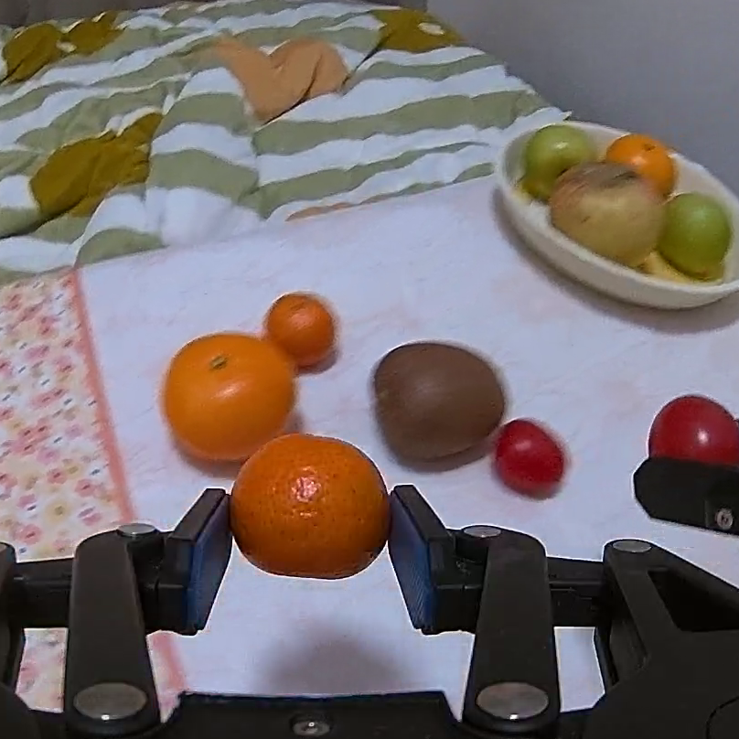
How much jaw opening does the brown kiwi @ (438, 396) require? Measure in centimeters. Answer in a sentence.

The brown kiwi @ (438, 396) is approximately 6 centimeters in width.

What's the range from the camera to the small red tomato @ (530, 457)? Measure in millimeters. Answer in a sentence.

Looking through the camera, the small red tomato @ (530, 457) is about 282 millimeters away.

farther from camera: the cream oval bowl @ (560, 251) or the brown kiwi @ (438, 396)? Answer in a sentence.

Given the cream oval bowl @ (560, 251) and the brown kiwi @ (438, 396), the farther one from the lens is the cream oval bowl.

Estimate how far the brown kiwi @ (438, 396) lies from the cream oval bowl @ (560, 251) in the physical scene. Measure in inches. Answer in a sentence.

The actual distance between the cream oval bowl @ (560, 251) and the brown kiwi @ (438, 396) is close to 6 inches.

